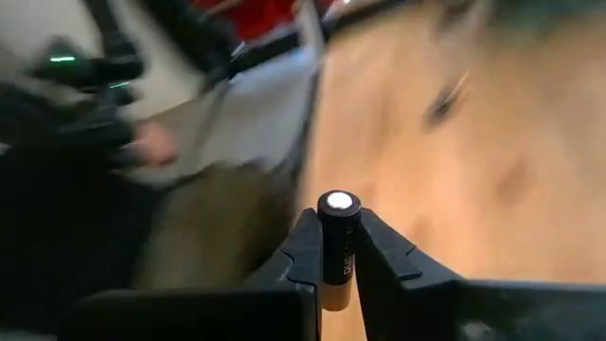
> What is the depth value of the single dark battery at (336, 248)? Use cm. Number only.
9.7
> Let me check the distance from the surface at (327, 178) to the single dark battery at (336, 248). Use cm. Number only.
33.2
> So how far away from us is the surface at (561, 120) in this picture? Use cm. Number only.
31.9
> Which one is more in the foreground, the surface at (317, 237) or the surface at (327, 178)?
surface at (317, 237)
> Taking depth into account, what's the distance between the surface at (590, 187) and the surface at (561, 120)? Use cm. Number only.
8.3
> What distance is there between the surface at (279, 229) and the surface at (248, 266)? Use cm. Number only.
6.6
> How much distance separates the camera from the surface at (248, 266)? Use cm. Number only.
42.3
